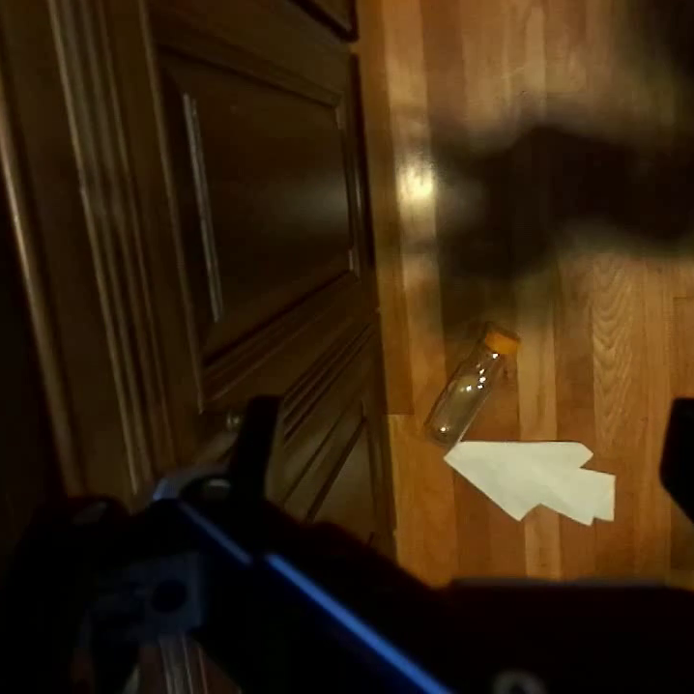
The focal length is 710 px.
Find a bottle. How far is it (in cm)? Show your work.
Position in the image: (470, 386)
Edges: (435, 440), (505, 330)
Span in pixels = sqrt((505 - 435)**2 + (440 - 330)**2) = 130 px
True span ~ 19.2 cm
Depth = focal length * true span / span in pixels = 710 * 19.2 / 130 = 104.9 cm
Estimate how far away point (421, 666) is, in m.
0.07
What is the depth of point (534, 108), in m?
0.94
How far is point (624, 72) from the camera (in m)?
0.91
